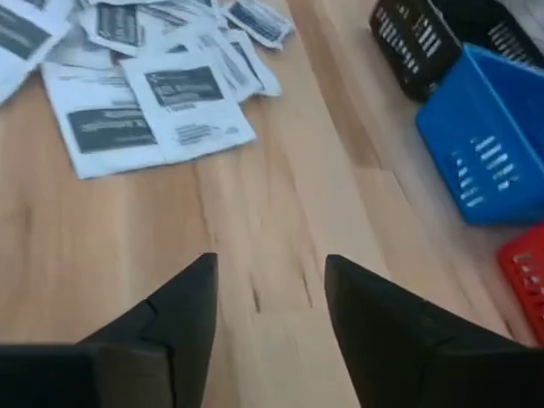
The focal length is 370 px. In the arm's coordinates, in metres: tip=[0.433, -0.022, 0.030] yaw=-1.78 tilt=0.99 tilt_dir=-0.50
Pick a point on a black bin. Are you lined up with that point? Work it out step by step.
Black bin: at (422, 28)
Where the gripper would land, going straight down: (219, 307)
Error right in the image ≈ 0.136 m
Error up in the image ≈ 0.211 m
Image right, in the arm's axes = (cos(yaw), sin(yaw)) = (cos(-1.78), sin(-1.78)) = (-0.208, -0.978)
Image up, in the arm's axes = (-sin(yaw), cos(yaw)) = (0.978, -0.208)
Move = error right × image right + error up × image up = 0.136 × (-0.208, -0.978) + 0.211 × (0.978, -0.208) = (0.178, -0.177) m
New position = tip + move = (0.433, -0.022) + (0.178, -0.177) = (0.611, -0.199) m
Distance to move = √(0.178² + (-0.177)²) = 0.251 m
Lined up (within 0.02 m)? 0.251 ≥ 0.02, so no
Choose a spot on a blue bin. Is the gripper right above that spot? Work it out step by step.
Blue bin: at (507, 122)
Where the gripper would land, going straight down: (219, 307)
Error right in the image ≈ 0.152 m
Error up in the image ≈ 0.110 m
Image right, in the arm's axes = (cos(yaw), sin(yaw)) = (cos(-1.78), sin(-1.78)) = (-0.208, -0.978)
Image up, in the arm's axes = (-sin(yaw), cos(yaw)) = (0.978, -0.208)
Move = error right × image right + error up × image up = 0.152 × (-0.208, -0.978) + 0.110 × (0.978, -0.208) = (0.076, -0.172) m
New position = tip + move = (0.433, -0.022) + (0.076, -0.172) = (0.509, -0.194) m
Distance to move = √(0.076² + (-0.172)²) = 0.188 m
Lined up (within 0.02 m)? 0.188 ≥ 0.02, so no
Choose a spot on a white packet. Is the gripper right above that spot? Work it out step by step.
White packet: at (1, 34)
Where the gripper would land, going straight down: (219, 307)
Error right in the image ≈ -0.105 m
Error up in the image ≈ 0.099 m
Image right, in the arm's axes = (cos(yaw), sin(yaw)) = (cos(-1.78), sin(-1.78)) = (-0.208, -0.978)
Image up, in the arm's axes = (-sin(yaw), cos(yaw)) = (0.978, -0.208)
Move = error right × image right + error up × image up = -0.105 × (-0.208, -0.978) + 0.099 × (0.978, -0.208) = (0.119, 0.082) m
New position = tip + move = (0.433, -0.022) + (0.119, 0.082) = (0.552, 0.060) m
Distance to move = √(0.119² + 0.082²) = 0.145 m
Lined up (within 0.02 m)? 0.145 ≥ 0.02, so no
